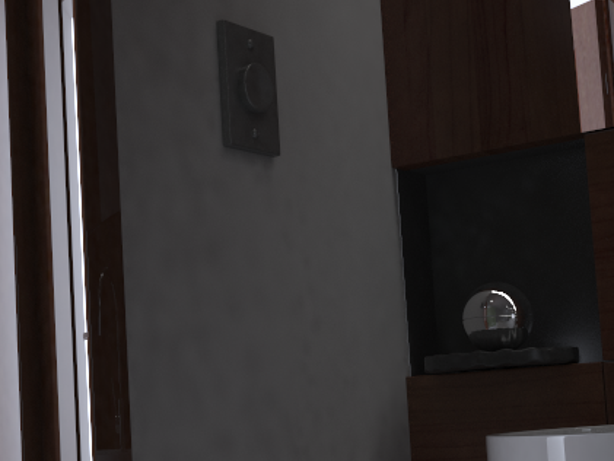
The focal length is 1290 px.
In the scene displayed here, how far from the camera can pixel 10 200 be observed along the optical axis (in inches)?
56.8

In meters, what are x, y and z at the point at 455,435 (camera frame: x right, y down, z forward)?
(0.22, 0.30, 1.88)

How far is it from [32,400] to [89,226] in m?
0.20

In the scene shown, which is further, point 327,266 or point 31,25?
point 327,266

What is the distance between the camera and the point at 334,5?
191cm

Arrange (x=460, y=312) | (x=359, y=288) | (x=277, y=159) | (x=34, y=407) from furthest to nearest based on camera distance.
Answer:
(x=460, y=312), (x=359, y=288), (x=277, y=159), (x=34, y=407)

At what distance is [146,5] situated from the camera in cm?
156

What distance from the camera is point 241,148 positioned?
1.66 m

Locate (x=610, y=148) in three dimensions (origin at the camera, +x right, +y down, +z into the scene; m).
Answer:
(0.42, -0.11, 1.78)

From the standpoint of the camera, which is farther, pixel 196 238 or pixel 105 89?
pixel 196 238

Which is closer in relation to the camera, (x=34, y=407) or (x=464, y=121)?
(x=34, y=407)

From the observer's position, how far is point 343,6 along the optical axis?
193 centimetres

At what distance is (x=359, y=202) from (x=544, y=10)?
379mm

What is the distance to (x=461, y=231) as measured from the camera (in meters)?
2.03

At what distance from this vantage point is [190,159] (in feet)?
5.20

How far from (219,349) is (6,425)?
0.28 m

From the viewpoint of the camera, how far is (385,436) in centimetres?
187

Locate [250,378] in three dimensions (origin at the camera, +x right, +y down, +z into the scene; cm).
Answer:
(-7, 19, 162)

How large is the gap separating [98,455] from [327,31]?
0.77 meters

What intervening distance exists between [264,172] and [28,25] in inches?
14.8

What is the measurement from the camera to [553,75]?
6.03 feet

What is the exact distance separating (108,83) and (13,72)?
11cm

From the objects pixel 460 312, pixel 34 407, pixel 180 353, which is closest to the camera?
pixel 34 407
